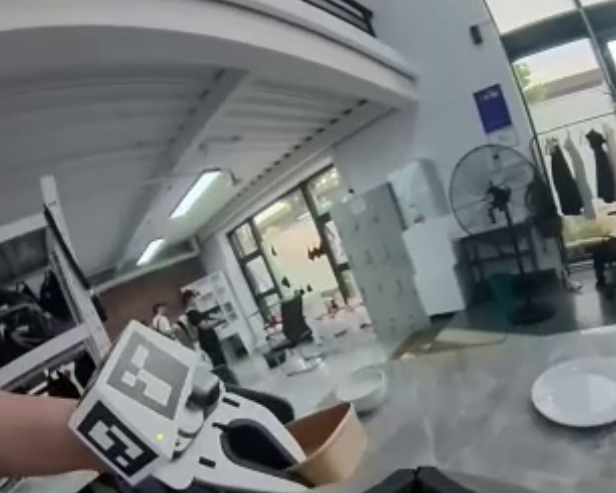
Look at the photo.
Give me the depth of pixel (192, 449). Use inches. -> 7.8 inches
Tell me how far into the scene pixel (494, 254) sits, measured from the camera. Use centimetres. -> 283.5 centimetres
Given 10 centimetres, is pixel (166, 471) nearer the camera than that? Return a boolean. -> false
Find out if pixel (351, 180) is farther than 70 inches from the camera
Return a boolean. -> true
